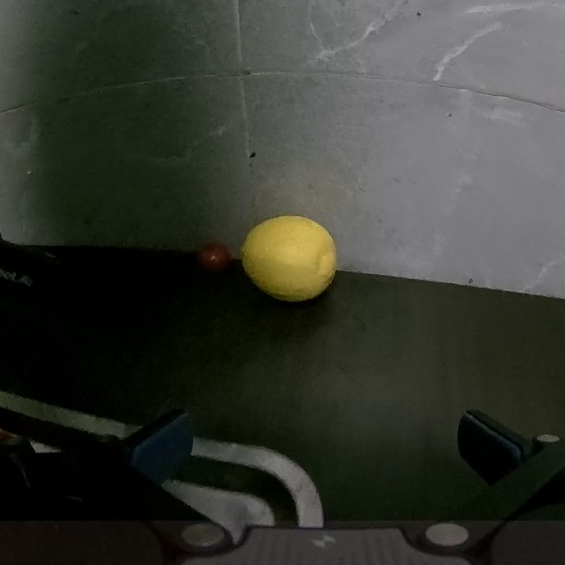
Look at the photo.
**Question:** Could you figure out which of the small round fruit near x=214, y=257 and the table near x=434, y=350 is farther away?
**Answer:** the small round fruit

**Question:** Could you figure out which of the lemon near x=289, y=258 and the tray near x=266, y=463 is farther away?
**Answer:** the lemon

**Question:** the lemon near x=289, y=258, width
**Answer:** roughly 0.055 m

